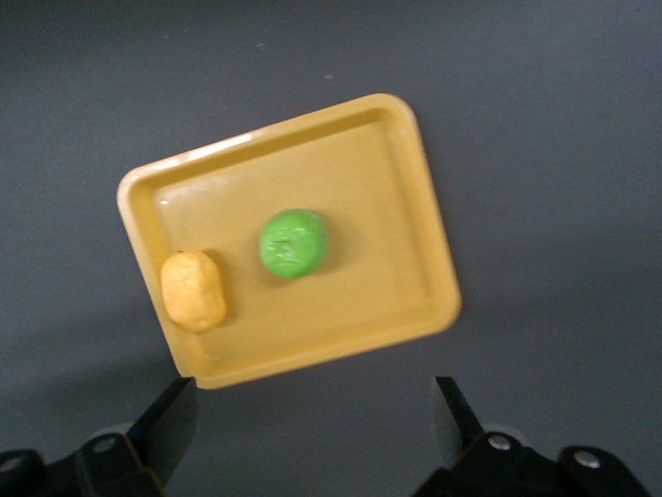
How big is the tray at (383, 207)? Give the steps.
Actual size ~ 32.1 cm
Edges: (146, 283), (438, 205)
Size in the image = sqrt((438 - 146)**2 + (283 - 205)**2) = 302 px
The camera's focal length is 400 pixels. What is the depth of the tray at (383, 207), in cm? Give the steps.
Depth = focal length * actual size / size in the image = 400 * 32.1 / 302 = 42.5 cm
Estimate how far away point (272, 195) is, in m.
0.448
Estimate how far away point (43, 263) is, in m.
0.468
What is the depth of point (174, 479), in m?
0.503
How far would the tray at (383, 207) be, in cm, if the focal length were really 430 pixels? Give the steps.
Depth = focal length * actual size / size in the image = 430 * 32.1 / 302 = 45.7 cm
